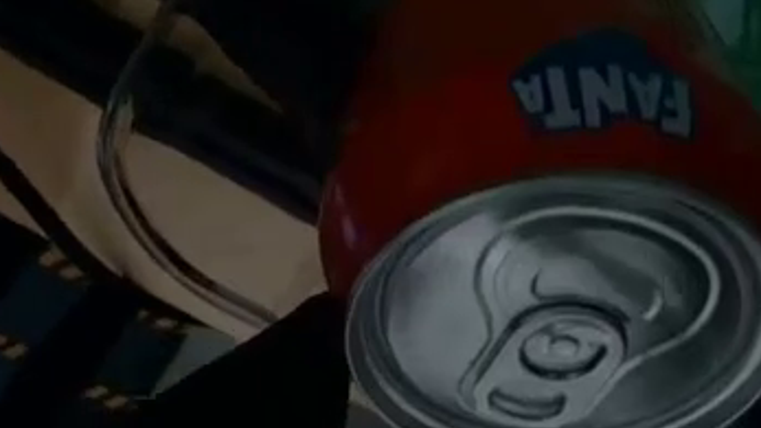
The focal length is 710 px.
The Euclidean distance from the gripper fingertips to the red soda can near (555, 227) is 0.03 m.
